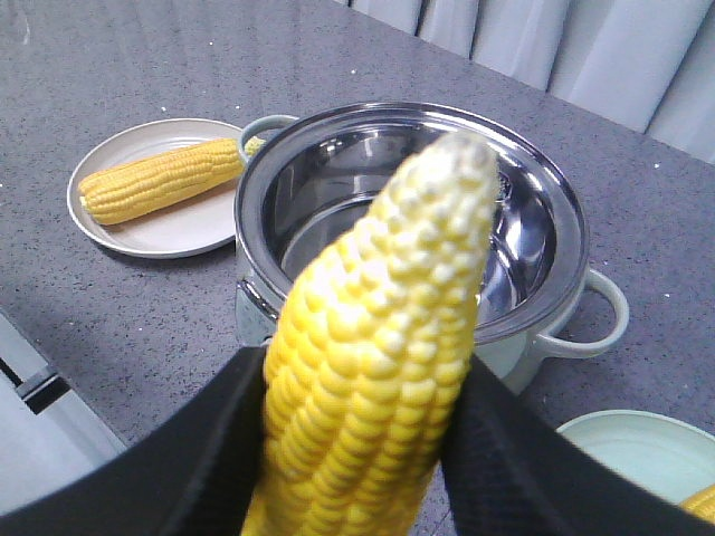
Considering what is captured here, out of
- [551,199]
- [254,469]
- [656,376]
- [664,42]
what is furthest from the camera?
[664,42]

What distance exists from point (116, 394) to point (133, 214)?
16.9 centimetres

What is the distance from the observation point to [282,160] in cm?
40.9

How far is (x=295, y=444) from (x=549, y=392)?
14.69 inches

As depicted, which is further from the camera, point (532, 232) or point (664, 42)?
point (664, 42)

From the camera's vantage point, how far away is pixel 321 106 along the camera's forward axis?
0.670 meters

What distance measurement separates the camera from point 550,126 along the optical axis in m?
0.660

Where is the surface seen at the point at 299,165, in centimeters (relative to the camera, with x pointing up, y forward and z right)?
(6.3, 42.5, -4.3)

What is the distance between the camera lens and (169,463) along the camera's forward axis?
0.243 ft

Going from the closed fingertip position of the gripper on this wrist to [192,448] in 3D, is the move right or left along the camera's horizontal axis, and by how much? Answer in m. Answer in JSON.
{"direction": "left", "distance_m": 0.023}

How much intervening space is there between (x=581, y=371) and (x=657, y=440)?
2.81 inches

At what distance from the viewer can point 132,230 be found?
1.683ft

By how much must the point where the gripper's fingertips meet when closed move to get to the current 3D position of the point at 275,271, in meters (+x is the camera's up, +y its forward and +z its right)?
(0.016, 0.209, -0.048)

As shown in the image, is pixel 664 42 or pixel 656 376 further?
pixel 664 42

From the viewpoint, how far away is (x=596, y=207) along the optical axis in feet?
1.871

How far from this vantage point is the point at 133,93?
673 millimetres

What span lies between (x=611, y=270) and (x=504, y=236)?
15.0cm

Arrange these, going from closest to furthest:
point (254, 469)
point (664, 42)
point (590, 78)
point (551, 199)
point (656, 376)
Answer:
point (254, 469) < point (551, 199) < point (656, 376) < point (664, 42) < point (590, 78)

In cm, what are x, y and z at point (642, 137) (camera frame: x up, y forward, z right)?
(12.8, 65.3, 33.5)

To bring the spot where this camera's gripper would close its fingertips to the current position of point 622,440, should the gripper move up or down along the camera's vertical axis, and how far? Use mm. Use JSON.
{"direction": "down", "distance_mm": 106}

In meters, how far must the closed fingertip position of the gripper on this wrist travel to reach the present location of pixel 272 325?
0.212

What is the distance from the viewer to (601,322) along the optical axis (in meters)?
0.473

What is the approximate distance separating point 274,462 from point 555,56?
2.317 ft

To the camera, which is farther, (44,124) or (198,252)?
(44,124)

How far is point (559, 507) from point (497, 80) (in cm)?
72.2

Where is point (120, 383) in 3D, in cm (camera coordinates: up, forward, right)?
(-10.2, 41.9, -17.7)

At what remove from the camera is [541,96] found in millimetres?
703
